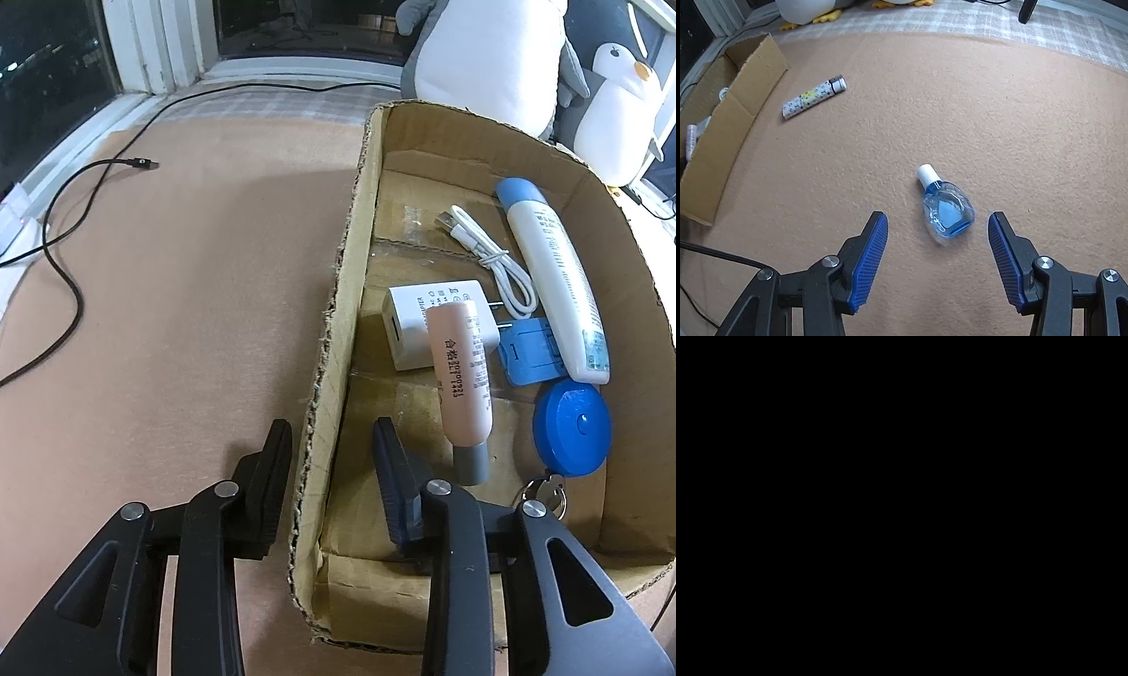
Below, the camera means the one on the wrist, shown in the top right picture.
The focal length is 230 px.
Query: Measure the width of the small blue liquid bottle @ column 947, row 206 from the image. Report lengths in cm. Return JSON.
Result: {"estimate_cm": 3}
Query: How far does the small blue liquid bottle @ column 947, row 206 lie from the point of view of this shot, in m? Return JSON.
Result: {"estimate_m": 0.16}
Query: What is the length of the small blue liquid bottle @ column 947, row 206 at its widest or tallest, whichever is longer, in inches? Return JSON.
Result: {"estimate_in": 2}
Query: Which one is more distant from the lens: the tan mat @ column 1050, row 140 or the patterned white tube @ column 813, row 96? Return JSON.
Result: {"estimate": "patterned white tube"}
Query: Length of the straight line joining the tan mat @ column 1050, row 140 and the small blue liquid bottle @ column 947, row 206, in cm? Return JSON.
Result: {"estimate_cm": 11}
